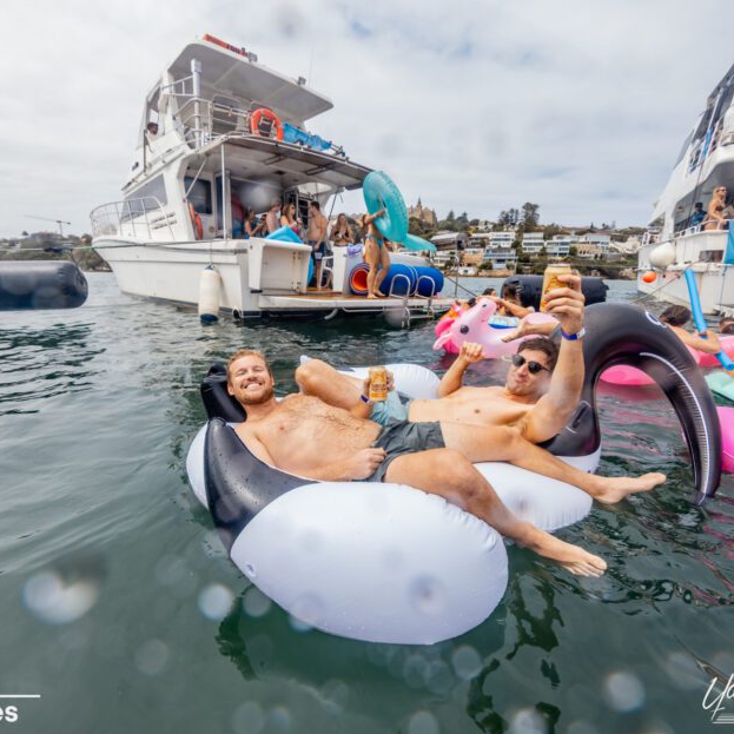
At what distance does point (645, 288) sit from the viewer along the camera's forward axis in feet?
77.8

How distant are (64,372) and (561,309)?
5.67 meters

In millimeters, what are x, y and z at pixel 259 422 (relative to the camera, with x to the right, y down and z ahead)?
(-645, 331, 2512)

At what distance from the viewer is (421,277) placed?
421 inches

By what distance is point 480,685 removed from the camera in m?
1.45

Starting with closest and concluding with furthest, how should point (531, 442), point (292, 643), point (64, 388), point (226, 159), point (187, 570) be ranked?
point (292, 643) < point (187, 570) < point (531, 442) < point (64, 388) < point (226, 159)

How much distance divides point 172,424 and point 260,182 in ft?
30.8

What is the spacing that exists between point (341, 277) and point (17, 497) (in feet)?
27.1

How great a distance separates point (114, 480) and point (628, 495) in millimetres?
3271

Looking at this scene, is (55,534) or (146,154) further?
(146,154)

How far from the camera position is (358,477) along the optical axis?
6.55 feet

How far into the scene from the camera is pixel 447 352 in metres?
6.75

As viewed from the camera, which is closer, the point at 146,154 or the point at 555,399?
the point at 555,399

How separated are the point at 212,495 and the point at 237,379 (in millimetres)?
900

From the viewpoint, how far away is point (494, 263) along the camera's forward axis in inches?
2642

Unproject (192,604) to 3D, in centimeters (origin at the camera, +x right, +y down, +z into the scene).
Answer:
(-74, 101, 177)

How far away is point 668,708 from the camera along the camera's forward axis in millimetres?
1361

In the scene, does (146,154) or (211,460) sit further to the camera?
(146,154)

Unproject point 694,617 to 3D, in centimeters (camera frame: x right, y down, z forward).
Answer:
(134, 102, 169)

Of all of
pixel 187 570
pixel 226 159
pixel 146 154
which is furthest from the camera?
pixel 146 154

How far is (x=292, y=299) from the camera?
26.6 feet

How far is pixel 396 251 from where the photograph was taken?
471 inches

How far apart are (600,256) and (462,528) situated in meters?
91.5
